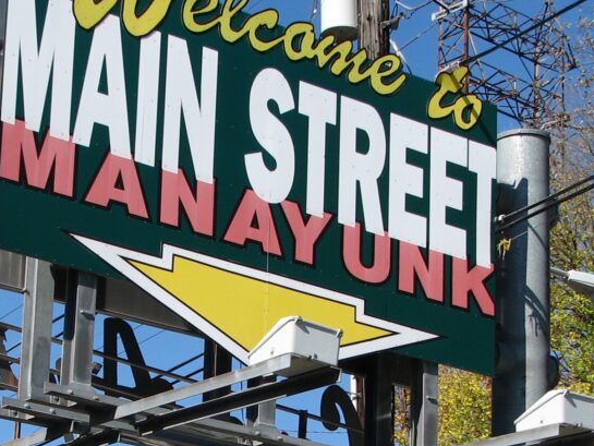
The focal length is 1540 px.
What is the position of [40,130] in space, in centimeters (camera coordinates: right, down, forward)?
(-200, -73, 1197)

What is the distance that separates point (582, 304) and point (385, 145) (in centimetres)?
1871

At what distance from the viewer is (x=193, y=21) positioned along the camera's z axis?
13.1 m

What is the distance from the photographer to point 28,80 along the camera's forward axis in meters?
12.0

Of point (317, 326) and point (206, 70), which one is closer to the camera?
point (317, 326)

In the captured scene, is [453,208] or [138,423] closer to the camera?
[138,423]

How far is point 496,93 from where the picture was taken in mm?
37077

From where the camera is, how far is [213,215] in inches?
502

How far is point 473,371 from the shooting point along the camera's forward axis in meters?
14.1

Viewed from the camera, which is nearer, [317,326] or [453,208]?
[317,326]

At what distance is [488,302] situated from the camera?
1430 centimetres

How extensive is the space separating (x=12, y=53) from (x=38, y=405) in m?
2.75

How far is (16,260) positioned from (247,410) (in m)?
2.20

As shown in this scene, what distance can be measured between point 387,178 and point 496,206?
1244 mm

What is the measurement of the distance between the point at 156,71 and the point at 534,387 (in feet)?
14.3

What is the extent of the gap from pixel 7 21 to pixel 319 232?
3301 mm

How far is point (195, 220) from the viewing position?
41.4ft

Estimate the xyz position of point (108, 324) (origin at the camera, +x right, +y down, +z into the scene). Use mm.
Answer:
(-1532, 824, 12440)

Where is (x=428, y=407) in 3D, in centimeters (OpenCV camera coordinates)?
(117, 164, 1376)

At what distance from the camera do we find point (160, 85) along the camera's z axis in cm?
1273

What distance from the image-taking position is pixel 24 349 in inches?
459
